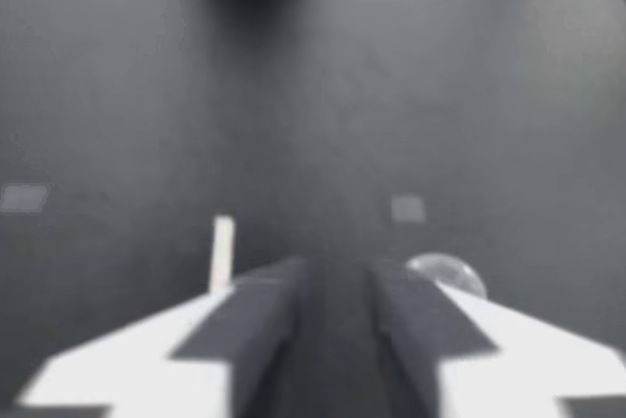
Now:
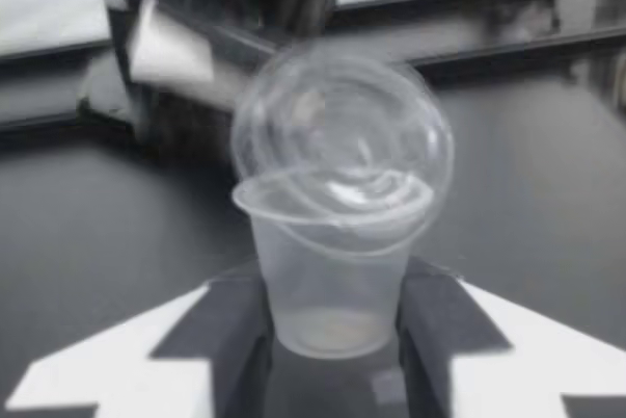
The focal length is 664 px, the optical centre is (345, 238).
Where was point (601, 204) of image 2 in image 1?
[599, 92]
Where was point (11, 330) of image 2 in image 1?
[73, 89]
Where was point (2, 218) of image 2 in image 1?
out of view
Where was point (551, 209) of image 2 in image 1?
[558, 86]
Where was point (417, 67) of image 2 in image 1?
out of view
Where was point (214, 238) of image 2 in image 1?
[259, 44]
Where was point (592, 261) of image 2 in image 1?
[581, 139]
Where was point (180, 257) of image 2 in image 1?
[228, 55]
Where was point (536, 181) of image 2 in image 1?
[550, 58]
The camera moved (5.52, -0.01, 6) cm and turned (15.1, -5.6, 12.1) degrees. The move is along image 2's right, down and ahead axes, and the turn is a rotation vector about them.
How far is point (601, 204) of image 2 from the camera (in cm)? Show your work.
In image 1: (599, 92)
Lens distortion: small
With the camera's turn undone = (599, 92) rotated by (-15.1, 5.6, -12.1) degrees = (648, 209)
Parallax in x = 648 - 601 = 47 px
Pixels from centre = 648 - 345 = 303 px
Depth = (focal length · move right - pixels from centre · move ahead) / parallax = (664 · 5.52 - 303 · 6) / 47 = (3665.28 - 1818) / 47 = 1847.28 / 47 = 39.3 cm
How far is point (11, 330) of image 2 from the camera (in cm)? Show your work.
In image 1: (73, 89)
Lens distortion: small
With the camera's turn undone = (73, 89) rotated by (-15.1, 5.6, -12.1) degrees = (143, 318)
Parallax in x = 143 - 11 = 132 px
Pixels from centre = 143 - 345 = -202 px
Depth = (focal length · move right - pixels from centre · move ahead) / parallax = (664 · 5.52 - (-202) · 6) / 132 = (3665.28 - (-1212)) / 132 = 4877.28 / 132 = 36.9 cm
